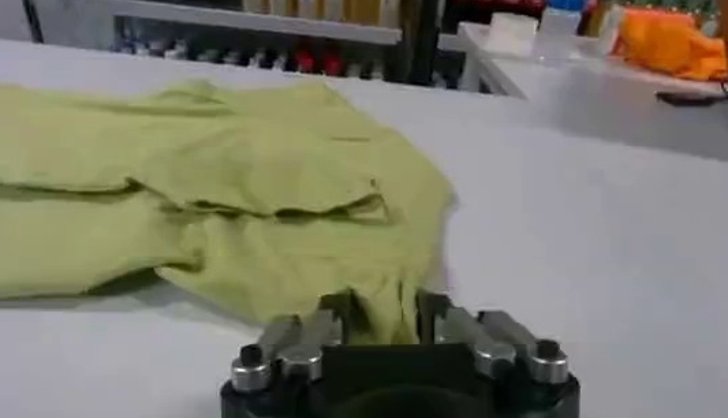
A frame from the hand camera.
Relative to the camera, the shirt seen at (206,183) sits at a depth of 0.284 m.
The camera's distance to the spot at pixel (717,212) comes out to 0.369 m.
Out of the spot at pixel (642,75) and the spot at pixel (391,4), closest to the camera is the spot at pixel (642,75).
